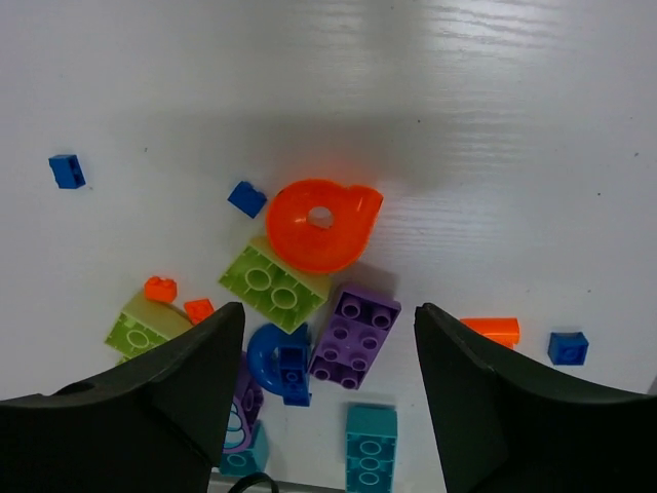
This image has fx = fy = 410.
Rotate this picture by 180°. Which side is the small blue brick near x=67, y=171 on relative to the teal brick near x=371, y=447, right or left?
Right.
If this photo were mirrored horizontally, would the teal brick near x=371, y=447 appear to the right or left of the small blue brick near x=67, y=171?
Left.
